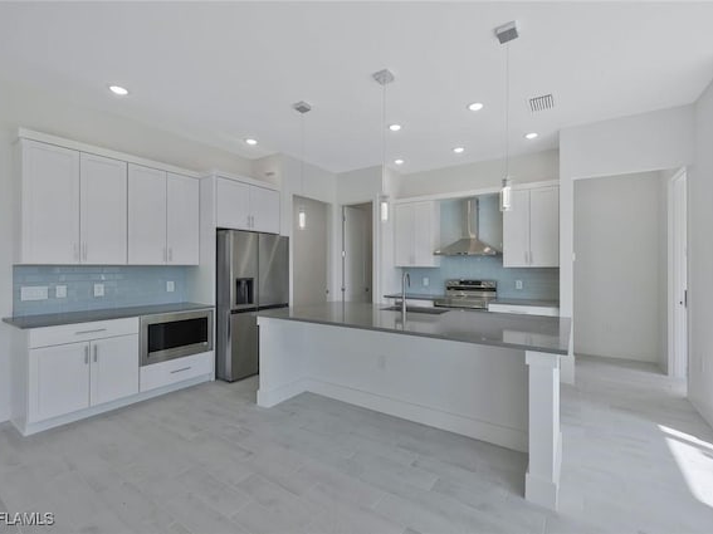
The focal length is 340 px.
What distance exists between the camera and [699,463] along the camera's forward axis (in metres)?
2.15

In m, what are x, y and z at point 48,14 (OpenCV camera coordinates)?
(-1.80, -1.49, 2.09)

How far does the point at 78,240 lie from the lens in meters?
3.11

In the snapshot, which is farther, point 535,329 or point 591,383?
point 591,383

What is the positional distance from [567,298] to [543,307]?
320 mm

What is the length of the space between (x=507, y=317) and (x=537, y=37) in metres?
1.91

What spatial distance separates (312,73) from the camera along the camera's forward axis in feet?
8.68

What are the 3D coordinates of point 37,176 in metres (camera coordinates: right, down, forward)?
(-2.58, -0.73, 2.88)

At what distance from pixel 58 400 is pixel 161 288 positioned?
1.44 metres

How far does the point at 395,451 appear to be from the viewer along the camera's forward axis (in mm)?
2354

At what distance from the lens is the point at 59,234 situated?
3003mm

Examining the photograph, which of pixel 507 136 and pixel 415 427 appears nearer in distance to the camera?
pixel 415 427

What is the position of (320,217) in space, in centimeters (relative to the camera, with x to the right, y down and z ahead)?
(-57, -79, 552)

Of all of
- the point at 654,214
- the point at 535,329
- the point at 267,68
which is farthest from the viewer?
the point at 654,214

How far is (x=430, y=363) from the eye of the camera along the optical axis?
2739 mm

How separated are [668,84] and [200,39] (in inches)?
142

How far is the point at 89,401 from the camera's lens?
2964 mm

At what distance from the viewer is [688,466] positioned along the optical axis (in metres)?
2.12

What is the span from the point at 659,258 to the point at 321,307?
435 cm

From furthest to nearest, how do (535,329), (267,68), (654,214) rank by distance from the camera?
1. (654,214)
2. (267,68)
3. (535,329)

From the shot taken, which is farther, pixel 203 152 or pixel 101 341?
pixel 203 152

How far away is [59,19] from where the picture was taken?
2.13 m

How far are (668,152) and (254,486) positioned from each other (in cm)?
442
